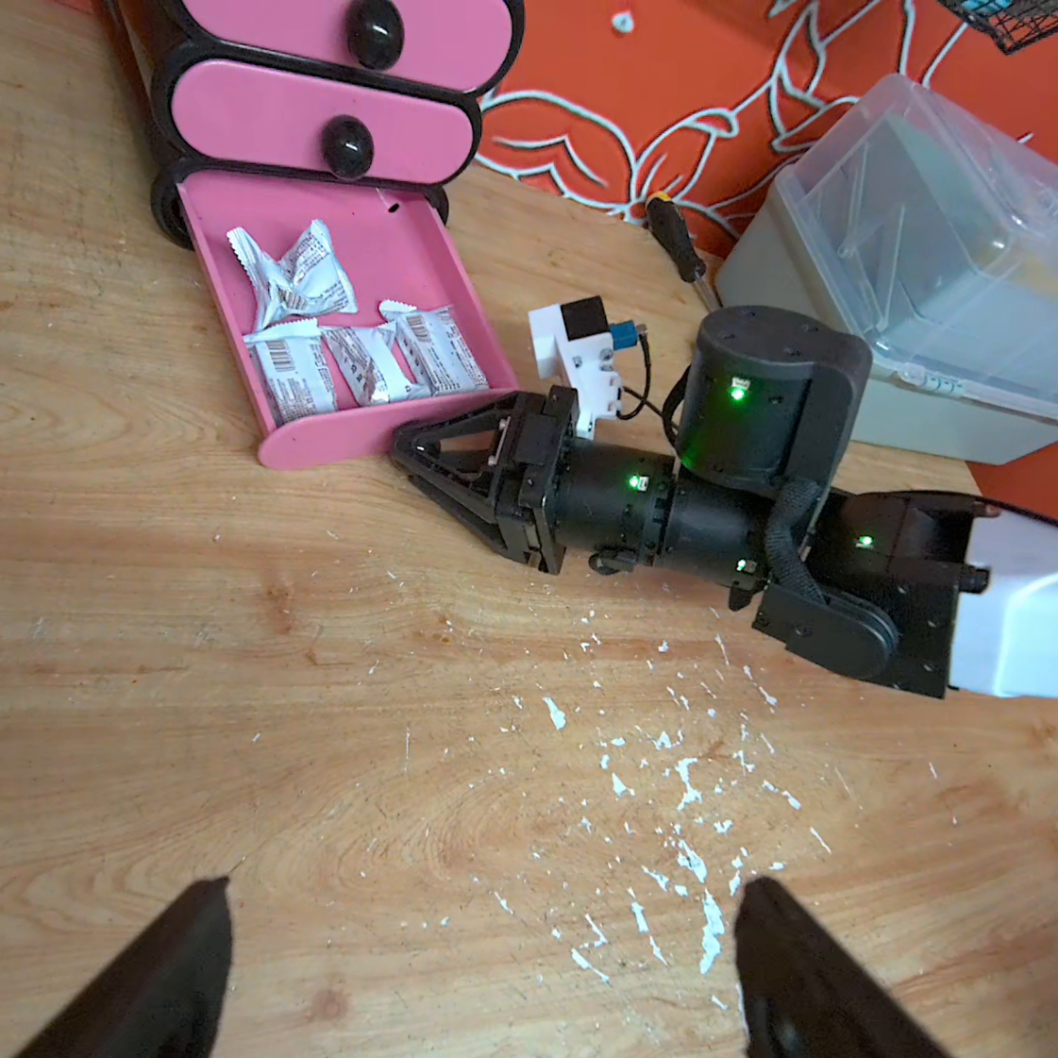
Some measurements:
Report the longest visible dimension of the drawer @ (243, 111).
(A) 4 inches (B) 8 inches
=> (B) 8 inches
